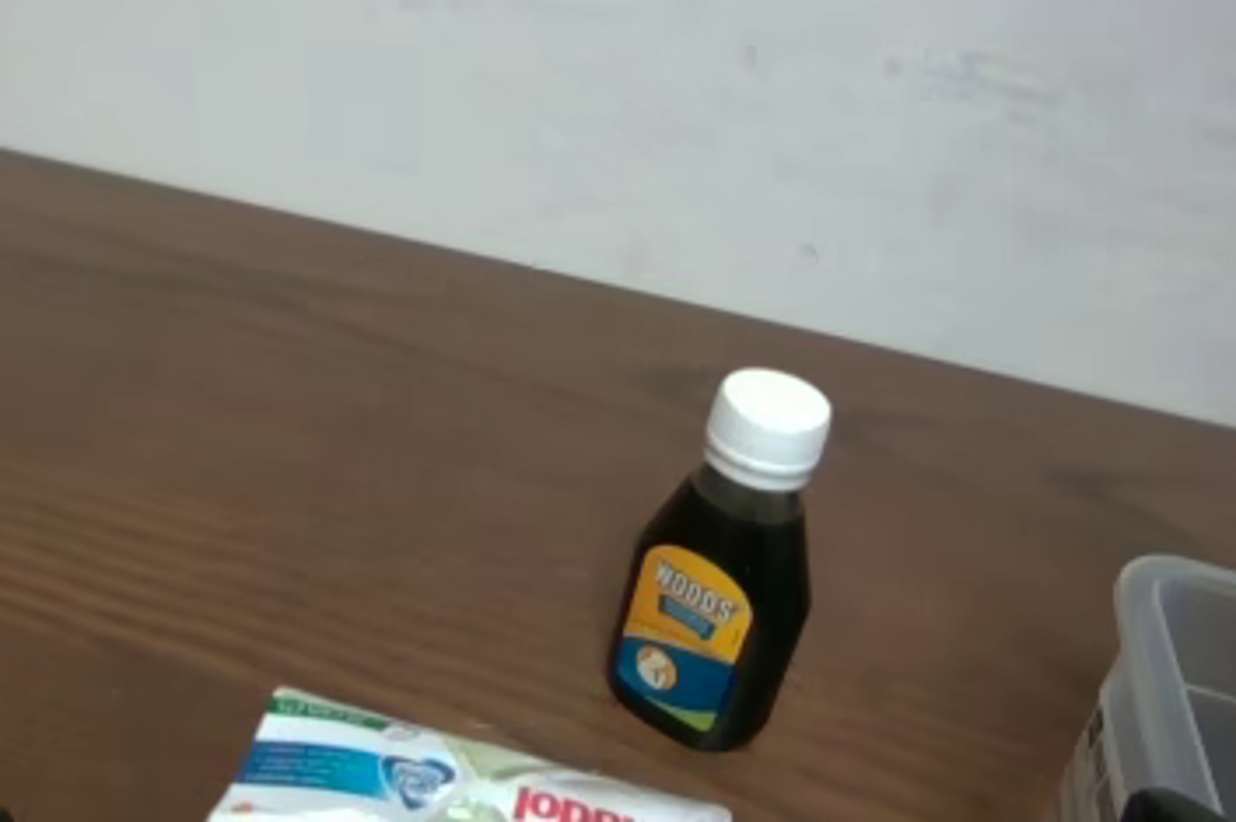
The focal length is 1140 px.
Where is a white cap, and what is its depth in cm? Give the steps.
Location: (761, 435)
Edges: (748, 486), (785, 376)
Size in the image = √((785 - 748)² + (486 - 376)²) = 116 px
Actual size ≈ 3.0 cm
Depth = focal length · actual size / size in the image = 1140 · 3.0 / 116 = 29.5 cm
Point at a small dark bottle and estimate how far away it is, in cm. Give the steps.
Location: (716, 606)
Edges: (643, 535), (805, 578)
Size in the image = √((805 - 643)² + (578 - 535)²) = 168 px
Actual size ≈ 4.6 cm
Depth = focal length · actual size / size in the image = 1140 · 4.6 / 168 = 31.2 cm
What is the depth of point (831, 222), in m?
0.582
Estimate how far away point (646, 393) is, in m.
0.526
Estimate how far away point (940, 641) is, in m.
0.404
